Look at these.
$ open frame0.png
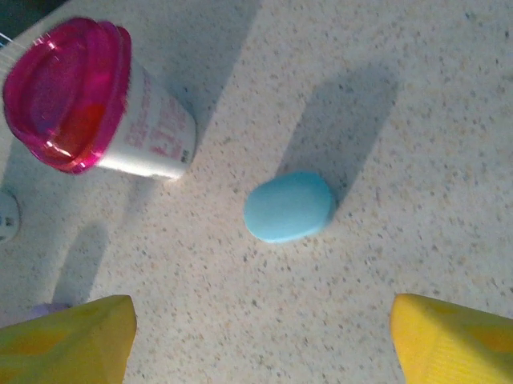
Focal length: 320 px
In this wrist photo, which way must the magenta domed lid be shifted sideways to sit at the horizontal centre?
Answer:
Right.
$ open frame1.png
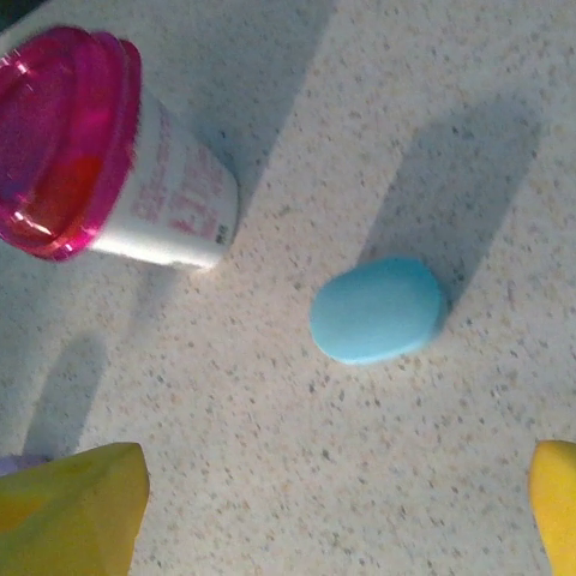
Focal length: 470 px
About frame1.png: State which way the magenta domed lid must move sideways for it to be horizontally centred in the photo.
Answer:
Right.
